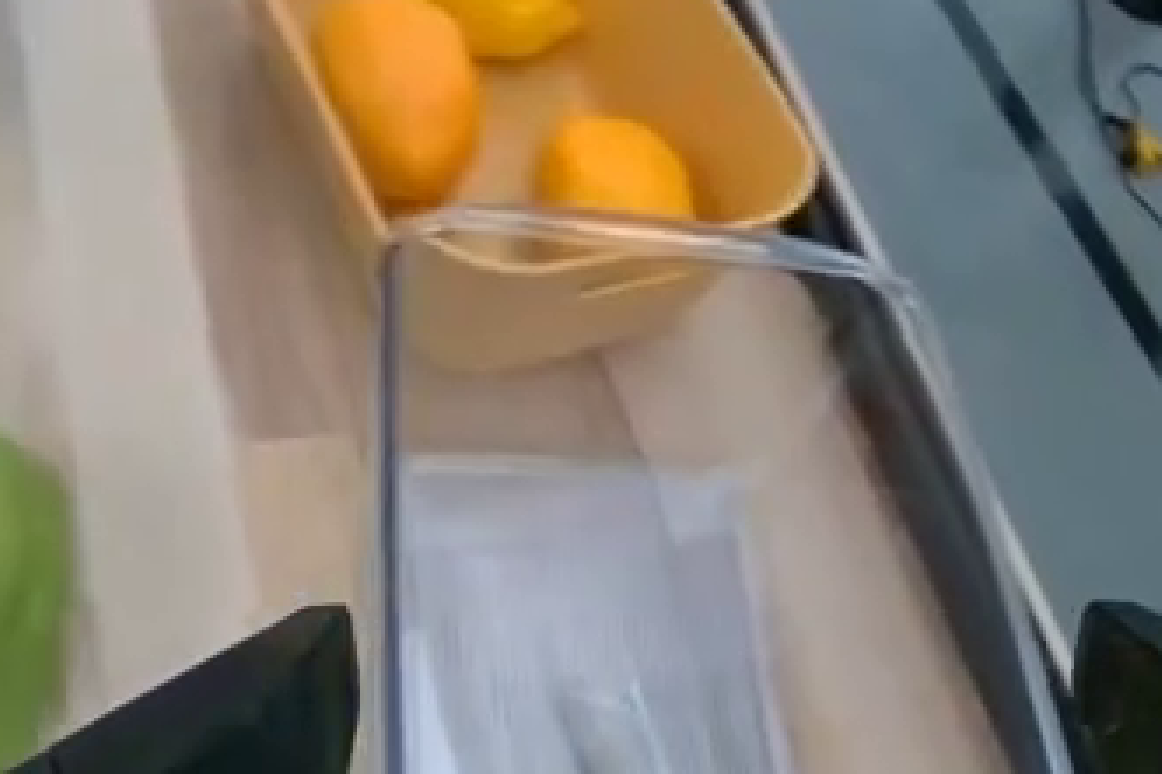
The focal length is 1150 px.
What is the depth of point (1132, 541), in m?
1.622
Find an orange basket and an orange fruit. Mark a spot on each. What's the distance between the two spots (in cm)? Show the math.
Orange basket: at (516, 306), depth ≈ 33.7 cm
Orange fruit: at (393, 54), depth ≈ 36.9 cm
Offset across the image ≈ 9.7 cm
Depth offset = 36.9 - 33.7 = 3.2 cm
Total distance = sqrt(offset across the image^2 + depth offset^2) = sqrt(9.7^2 + 3.2^2) = 10.2 cm
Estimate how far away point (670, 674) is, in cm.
35.8
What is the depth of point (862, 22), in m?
2.002
